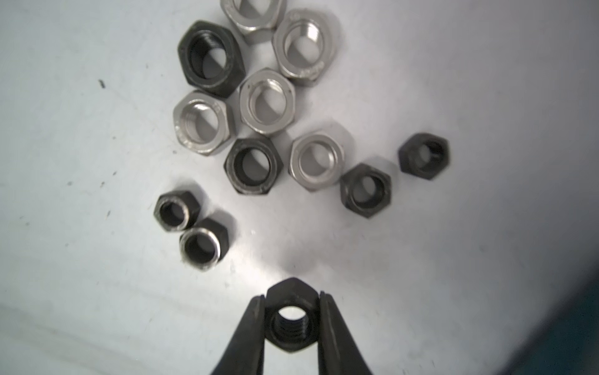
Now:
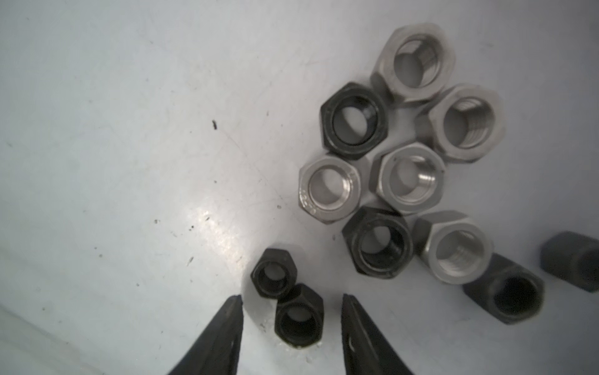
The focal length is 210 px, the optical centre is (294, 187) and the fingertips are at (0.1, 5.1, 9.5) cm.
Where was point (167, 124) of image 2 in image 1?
[60, 90]
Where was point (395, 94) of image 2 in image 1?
[238, 26]
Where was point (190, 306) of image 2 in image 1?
[117, 256]
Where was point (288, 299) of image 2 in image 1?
[189, 230]
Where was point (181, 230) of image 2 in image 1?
[94, 188]
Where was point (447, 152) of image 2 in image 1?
[290, 73]
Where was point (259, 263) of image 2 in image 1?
[159, 203]
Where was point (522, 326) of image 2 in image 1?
[379, 217]
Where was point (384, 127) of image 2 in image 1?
[232, 58]
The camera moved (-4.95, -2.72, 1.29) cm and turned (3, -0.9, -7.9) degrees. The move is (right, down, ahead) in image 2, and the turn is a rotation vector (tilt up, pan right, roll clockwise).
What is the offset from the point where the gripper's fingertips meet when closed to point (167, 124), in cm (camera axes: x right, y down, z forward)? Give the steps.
In image 1: (60, 90)
Lens distortion: small
Corrected for the turn = (60, 90) rotated by (-3, 0.9, 7.9) degrees = (87, 75)
Parallax in x = 87 - 167 = -80 px
Pixels from centre = 87 - 294 = -207 px
Depth = (focal length * move right - pixels from centre * move ahead) / parallax = (210 * (-4.95) - (-207) * 1.29) / (-80) = (-1039.5 - (-267.03)) / (-80) = -772.47 / (-80) = 9.7 cm
Right of the camera ~ -5.8 cm
Down from the camera ~ -2.7 cm
Offset = (right, down, depth) - fingertips = (-5.8, -2.7, 9.7) - (0.1, 5.1, 9.5) = (-5.9, -7.8, 0.2) cm
Between the fingers? no
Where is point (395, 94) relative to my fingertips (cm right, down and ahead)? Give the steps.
In image 1: (238, 26)
Lens distortion: small
Corrected for the turn = (238, 26) rotated by (-3, 0.9, 7.9) degrees = (265, 38)
Parallax in x = 265 - 395 = -130 px
Pixels from centre = 265 - 294 = -29 px
Depth = (focal length * move right - pixels from centre * move ahead) / parallax = (210 * (-4.95) - (-29) * 1.29) / (-130) = (-1039.5 - (-37.41)) / (-130) = -1002.09 / (-130) = 7.7 cm
Right of the camera ~ 3.7 cm
Down from the camera ~ -3.2 cm
Offset = (right, down, depth) - fingertips = (3.7, -3.2, 7.7) - (0.1, 5.1, 9.5) = (3.6, -8.3, -1.8) cm
Between the fingers? no
